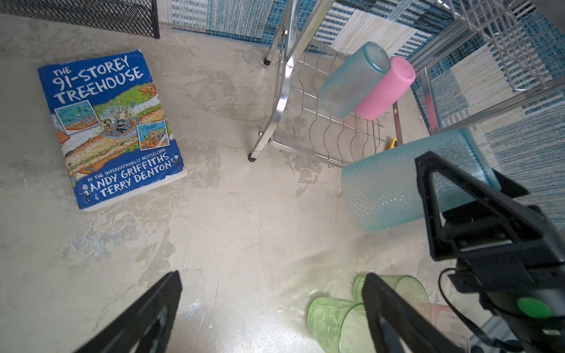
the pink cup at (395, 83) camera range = 36.9 centimeters
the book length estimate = 19.9 centimeters
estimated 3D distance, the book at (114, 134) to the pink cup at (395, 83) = 47.1 centimeters
